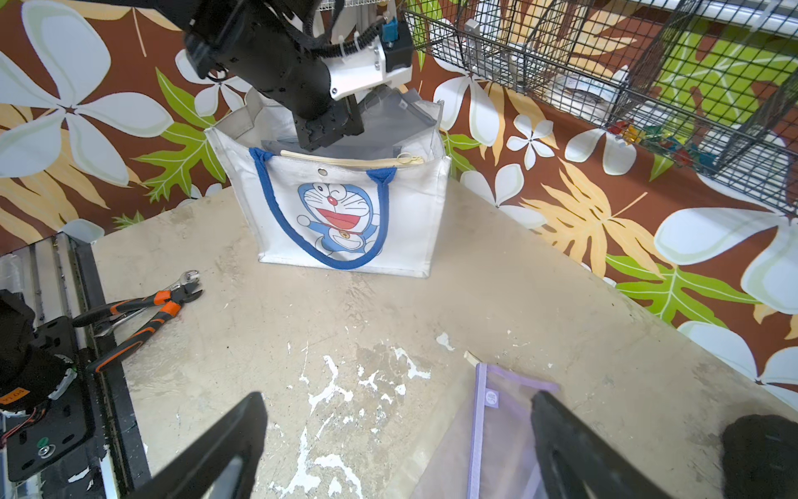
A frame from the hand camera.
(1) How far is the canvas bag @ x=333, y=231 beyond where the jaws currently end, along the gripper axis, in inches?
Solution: Approximately 14.6in.
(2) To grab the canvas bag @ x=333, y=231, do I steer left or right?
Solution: That's left.
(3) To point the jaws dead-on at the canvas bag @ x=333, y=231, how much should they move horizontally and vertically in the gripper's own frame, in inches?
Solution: It's 4.3in left and 3.9in down in the gripper's frame.
